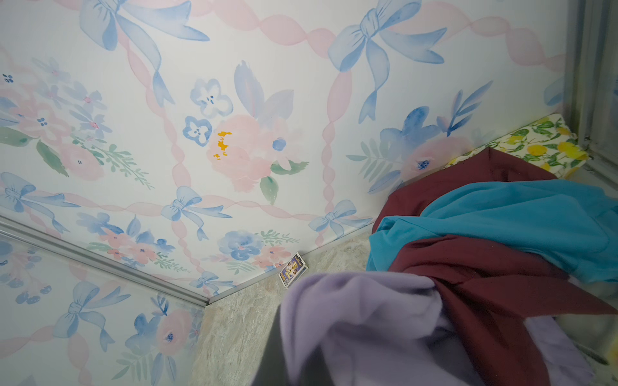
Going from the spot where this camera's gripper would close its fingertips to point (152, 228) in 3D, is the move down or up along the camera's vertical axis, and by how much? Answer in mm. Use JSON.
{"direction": "down", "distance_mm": 46}

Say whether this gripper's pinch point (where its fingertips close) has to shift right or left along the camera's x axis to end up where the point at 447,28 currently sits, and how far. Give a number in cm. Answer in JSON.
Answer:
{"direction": "right", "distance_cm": 23.9}

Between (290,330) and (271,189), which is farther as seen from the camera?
(271,189)

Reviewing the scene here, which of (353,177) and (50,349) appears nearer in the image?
(353,177)

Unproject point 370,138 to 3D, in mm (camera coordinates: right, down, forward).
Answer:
(164, -106, 452)

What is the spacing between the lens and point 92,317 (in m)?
0.655

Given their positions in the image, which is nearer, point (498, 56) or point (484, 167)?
point (498, 56)

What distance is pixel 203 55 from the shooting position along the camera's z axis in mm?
356

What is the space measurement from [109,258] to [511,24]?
1118 mm

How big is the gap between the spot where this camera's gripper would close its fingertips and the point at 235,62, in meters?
0.382

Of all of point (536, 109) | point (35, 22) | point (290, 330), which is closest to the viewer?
point (290, 330)

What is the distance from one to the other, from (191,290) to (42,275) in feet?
1.418

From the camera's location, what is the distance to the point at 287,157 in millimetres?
482

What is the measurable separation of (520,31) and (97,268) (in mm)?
1157

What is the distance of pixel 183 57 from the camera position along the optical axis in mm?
358

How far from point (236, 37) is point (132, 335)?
881 mm

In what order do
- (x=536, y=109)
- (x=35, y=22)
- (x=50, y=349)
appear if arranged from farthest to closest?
(x=50, y=349)
(x=536, y=109)
(x=35, y=22)

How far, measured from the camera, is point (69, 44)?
1.139ft

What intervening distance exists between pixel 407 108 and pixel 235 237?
0.546m

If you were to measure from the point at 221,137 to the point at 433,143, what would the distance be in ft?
1.469

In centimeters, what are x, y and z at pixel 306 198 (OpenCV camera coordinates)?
(3.7, 1.4, 56.1)

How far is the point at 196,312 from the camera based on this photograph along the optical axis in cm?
90.6

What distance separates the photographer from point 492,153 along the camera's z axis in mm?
413

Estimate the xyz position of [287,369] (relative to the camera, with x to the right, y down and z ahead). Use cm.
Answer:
(-0.1, 4.7, 6.2)

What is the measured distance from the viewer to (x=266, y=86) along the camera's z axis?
0.387 metres

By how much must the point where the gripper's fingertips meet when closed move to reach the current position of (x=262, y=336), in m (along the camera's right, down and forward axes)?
(-0.086, 0.340, 0.534)

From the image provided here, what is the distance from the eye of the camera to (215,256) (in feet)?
2.392
